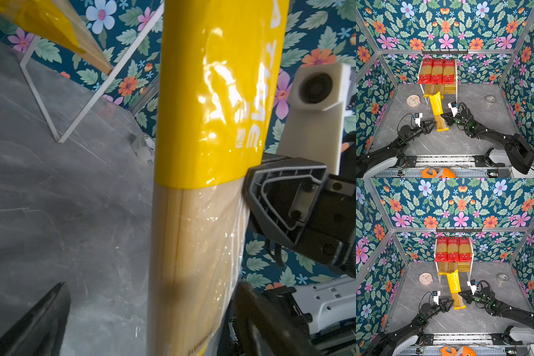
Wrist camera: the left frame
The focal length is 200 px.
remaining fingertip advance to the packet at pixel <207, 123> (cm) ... 2.5
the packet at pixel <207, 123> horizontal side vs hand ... right
